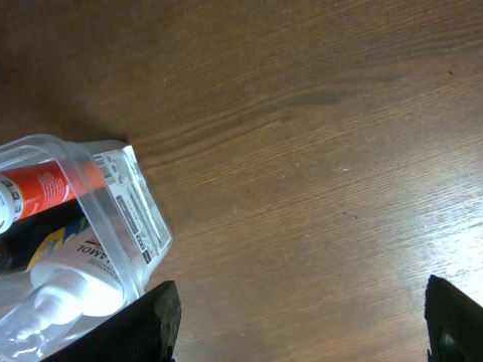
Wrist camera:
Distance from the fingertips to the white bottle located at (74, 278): 7.2 inches.
